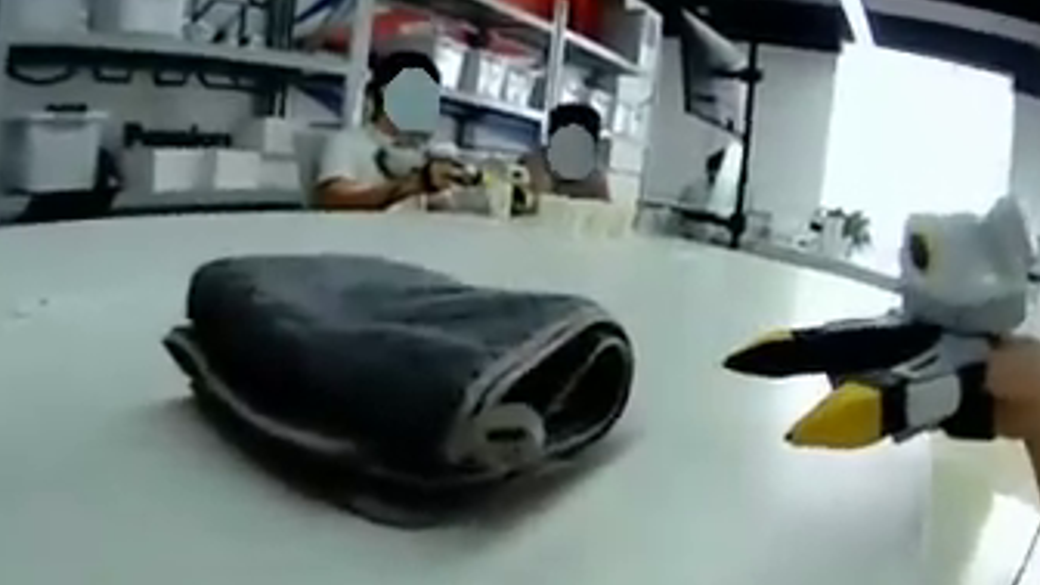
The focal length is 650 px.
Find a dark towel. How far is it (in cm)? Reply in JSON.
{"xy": [413, 385], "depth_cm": 23.9}
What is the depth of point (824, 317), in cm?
85.5
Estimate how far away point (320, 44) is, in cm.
278.4
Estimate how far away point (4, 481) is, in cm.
22.2
